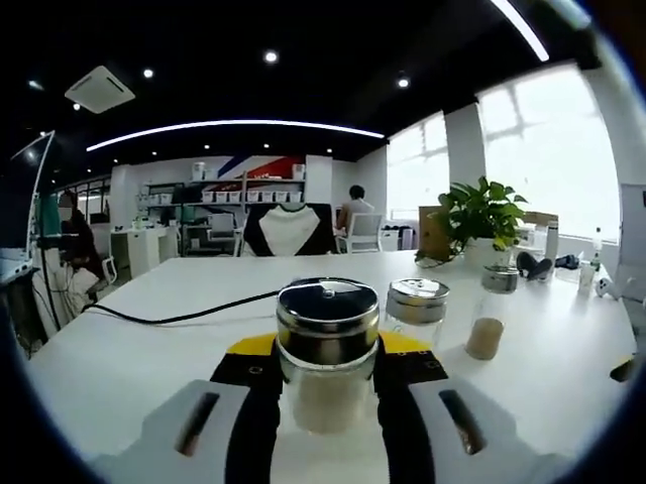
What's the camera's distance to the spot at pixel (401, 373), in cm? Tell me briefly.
From where the picture was taken, the spot at pixel (401, 373) is about 6.6 cm away.
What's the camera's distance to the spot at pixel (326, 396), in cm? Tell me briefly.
From where the picture was taken, the spot at pixel (326, 396) is about 7.7 cm away.
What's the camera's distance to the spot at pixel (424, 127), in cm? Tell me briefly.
From where the picture was taken, the spot at pixel (424, 127) is about 293.0 cm away.
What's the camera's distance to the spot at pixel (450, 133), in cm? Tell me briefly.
From where the picture was taken, the spot at pixel (450, 133) is about 235.9 cm away.
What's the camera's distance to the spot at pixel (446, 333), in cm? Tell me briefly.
From where the picture was taken, the spot at pixel (446, 333) is about 28.6 cm away.
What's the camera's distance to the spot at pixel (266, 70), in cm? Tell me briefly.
From where the picture was taken, the spot at pixel (266, 70) is about 207.6 cm away.
